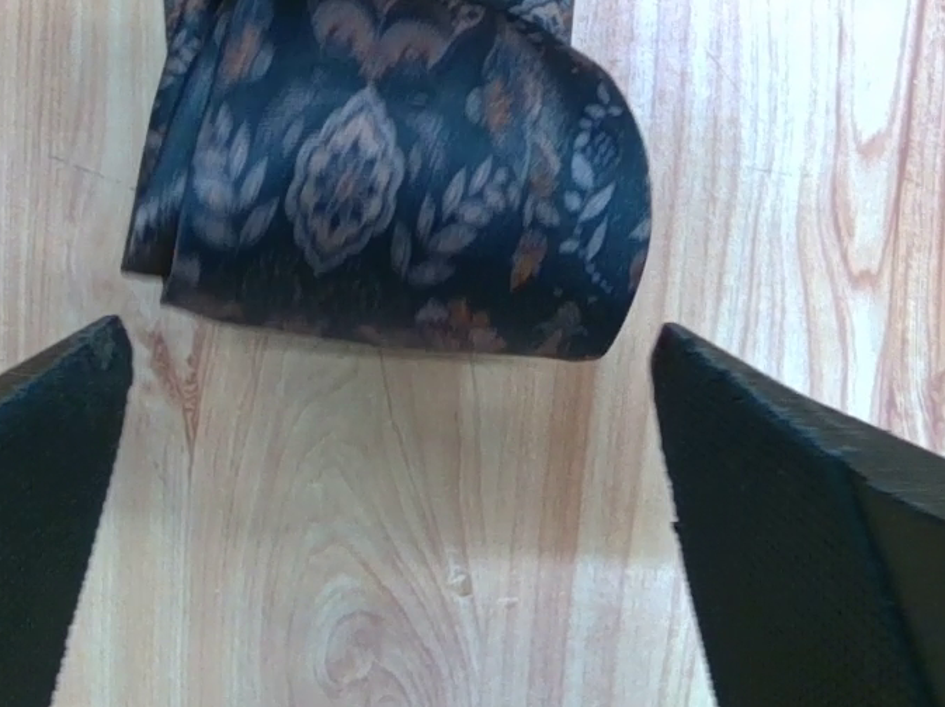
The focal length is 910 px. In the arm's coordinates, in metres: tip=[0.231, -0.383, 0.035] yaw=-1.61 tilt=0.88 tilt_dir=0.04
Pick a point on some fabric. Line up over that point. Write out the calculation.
Fabric: pixel (396, 173)
Spot straight below the gripper: (388, 349)
Error right in the picture ≈ 0.004 m
Error up in the picture ≈ 0.027 m
Picture right, in the arm's axes = (cos(yaw), sin(yaw)) = (cos(-1.61), sin(-1.61)) = (-0.039, -0.999)
Picture up, in the arm's axes = (-sin(yaw), cos(yaw)) = (0.999, -0.039)
Move = error right × picture right + error up × picture up = 0.004 × (-0.039, -0.999) + 0.027 × (0.999, -0.039) = (0.027, -0.005) m
Goal = tip + move = (0.231, -0.383) + (0.027, -0.005) = (0.258, -0.388) m
Length of the move = √(0.027² + (-0.005)²) = 0.027 m
Lined up already (within 0.02 m)? 0.027 ≥ 0.02, so no
